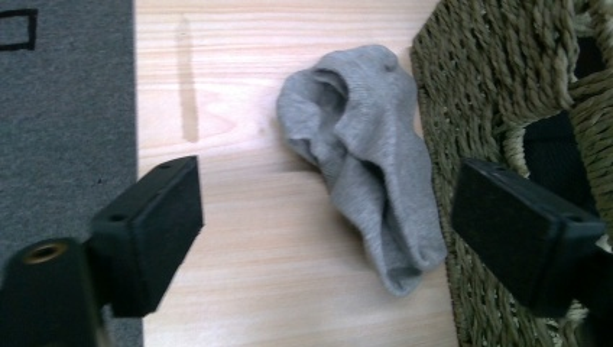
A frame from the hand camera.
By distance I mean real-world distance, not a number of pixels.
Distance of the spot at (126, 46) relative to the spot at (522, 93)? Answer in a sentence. The Euclidean distance from the spot at (522, 93) to the spot at (126, 46) measures 100.0 centimetres.
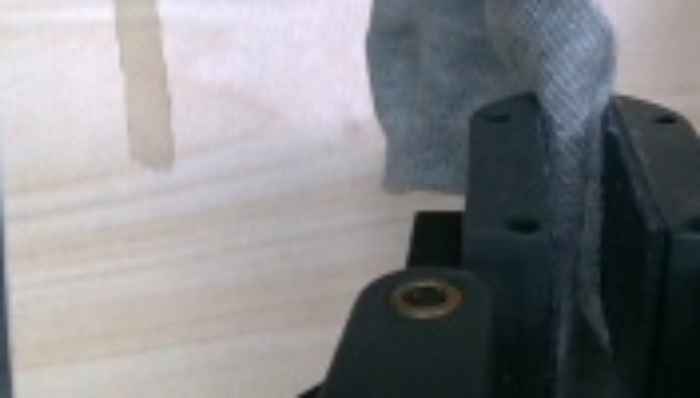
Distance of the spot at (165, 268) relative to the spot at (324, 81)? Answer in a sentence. The Euclidean distance from the spot at (324, 81) to the spot at (165, 268) measures 5.5 centimetres.
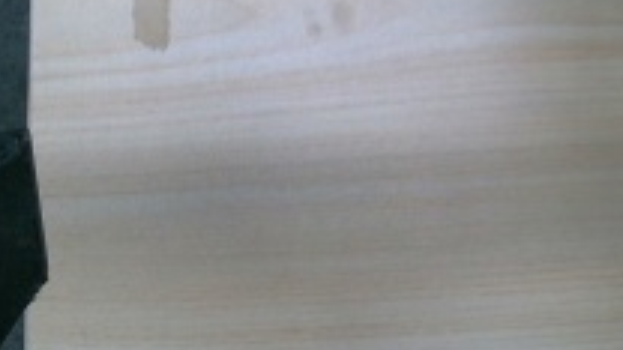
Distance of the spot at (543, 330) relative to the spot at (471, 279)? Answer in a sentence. The Euclidean distance from the spot at (471, 279) to the spot at (543, 330) measures 2.3 centimetres.
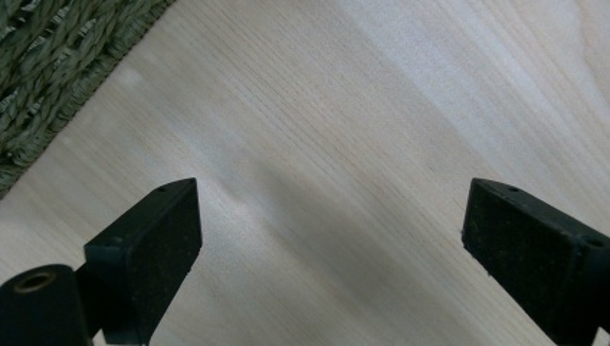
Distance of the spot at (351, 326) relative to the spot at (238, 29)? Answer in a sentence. The Euclidean distance from the spot at (238, 29) to the spot at (351, 326) measures 13.2 centimetres.
